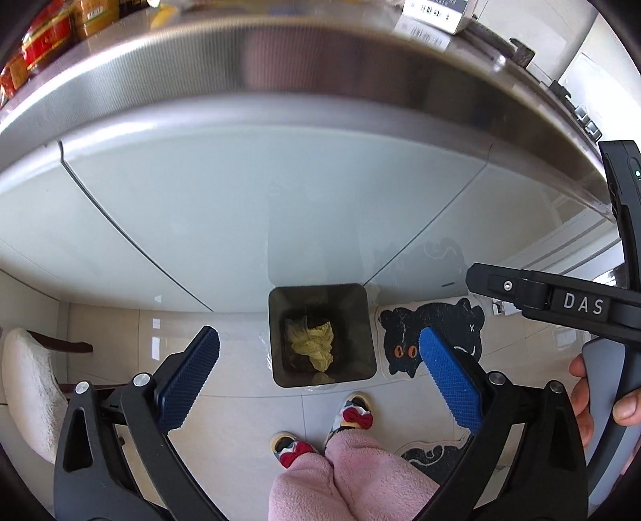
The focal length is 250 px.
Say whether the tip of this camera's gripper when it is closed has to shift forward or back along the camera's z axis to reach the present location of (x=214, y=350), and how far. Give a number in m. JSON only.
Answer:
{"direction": "back", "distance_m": 0.034}

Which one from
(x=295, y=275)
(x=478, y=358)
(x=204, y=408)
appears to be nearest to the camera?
(x=295, y=275)

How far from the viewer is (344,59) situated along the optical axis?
0.299ft

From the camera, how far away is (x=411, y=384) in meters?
0.785

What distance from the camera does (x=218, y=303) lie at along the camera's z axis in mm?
612

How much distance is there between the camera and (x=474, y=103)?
0.111 m

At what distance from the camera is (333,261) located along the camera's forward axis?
37.9cm

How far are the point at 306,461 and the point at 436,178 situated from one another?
73.8cm

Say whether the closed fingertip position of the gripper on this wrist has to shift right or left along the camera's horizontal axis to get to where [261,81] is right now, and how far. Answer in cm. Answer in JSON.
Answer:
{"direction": "left", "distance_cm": 3.0}

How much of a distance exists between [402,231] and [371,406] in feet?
2.329

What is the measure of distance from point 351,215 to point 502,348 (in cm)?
115.8

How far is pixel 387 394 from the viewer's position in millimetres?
762

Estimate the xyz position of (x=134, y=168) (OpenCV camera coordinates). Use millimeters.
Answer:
(-148, -71, 144)

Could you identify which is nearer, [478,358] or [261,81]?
[261,81]

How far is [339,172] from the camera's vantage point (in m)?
0.189

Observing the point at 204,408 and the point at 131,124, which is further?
the point at 204,408

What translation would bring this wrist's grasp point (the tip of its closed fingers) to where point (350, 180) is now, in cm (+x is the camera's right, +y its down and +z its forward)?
(2.5, -10.0, 7.0)

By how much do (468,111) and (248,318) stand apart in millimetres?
812

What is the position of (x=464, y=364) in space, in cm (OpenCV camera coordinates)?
(5.1, 3.8, 7.1)

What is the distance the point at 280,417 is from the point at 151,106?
85.2 cm

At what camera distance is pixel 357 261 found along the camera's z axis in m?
0.390

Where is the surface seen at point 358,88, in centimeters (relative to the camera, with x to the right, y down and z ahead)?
(2.0, -9.1, 10.9)

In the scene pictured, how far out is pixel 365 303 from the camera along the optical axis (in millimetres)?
498

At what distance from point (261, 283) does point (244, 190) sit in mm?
288

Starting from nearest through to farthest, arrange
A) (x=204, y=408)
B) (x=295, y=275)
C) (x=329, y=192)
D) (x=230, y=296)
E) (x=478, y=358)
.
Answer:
1. (x=329, y=192)
2. (x=295, y=275)
3. (x=230, y=296)
4. (x=204, y=408)
5. (x=478, y=358)

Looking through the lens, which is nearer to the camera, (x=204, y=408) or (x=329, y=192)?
(x=329, y=192)

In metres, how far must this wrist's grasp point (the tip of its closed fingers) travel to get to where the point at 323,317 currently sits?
0.559
